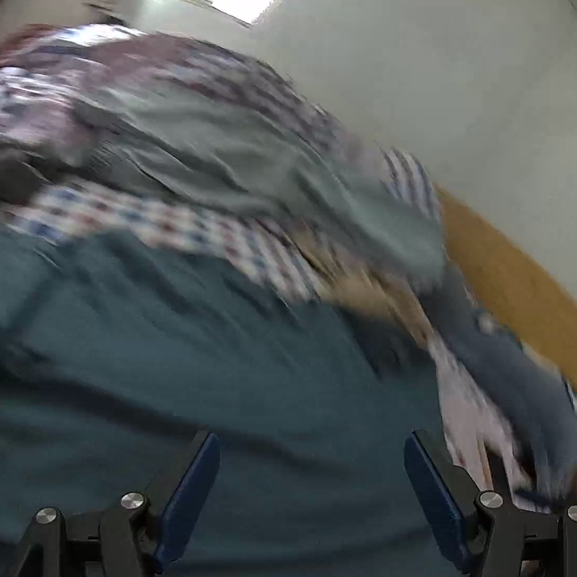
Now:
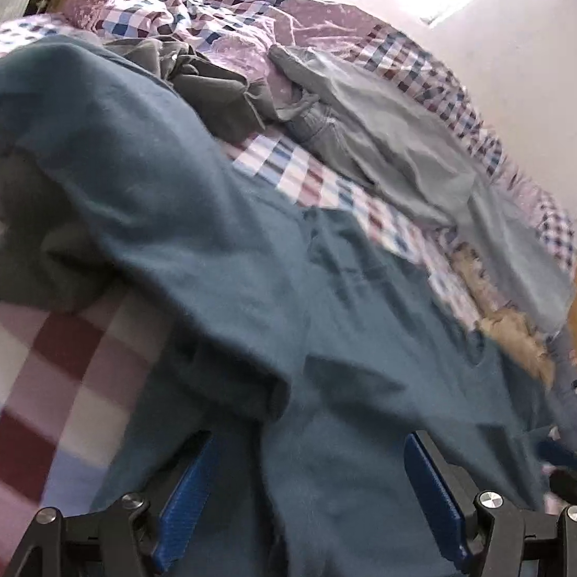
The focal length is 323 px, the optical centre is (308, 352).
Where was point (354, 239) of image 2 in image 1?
[122, 252]
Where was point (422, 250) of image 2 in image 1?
[234, 238]
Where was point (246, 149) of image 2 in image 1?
[29, 204]
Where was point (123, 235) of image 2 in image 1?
out of view
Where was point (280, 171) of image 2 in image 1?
[61, 213]
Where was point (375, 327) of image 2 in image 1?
[134, 324]
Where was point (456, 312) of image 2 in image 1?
[278, 286]
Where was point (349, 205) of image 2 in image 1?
[136, 221]
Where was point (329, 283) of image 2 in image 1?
[82, 296]
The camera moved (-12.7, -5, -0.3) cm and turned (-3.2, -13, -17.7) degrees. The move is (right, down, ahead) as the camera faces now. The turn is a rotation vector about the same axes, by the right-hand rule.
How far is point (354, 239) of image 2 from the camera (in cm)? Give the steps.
In image 1: (122, 252)
Lens distortion: too large to triangulate
Depth ≈ 30.0 cm
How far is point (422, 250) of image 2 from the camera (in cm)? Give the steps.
In image 1: (234, 238)
Lens distortion: too large to triangulate
Depth ≈ 47.7 cm
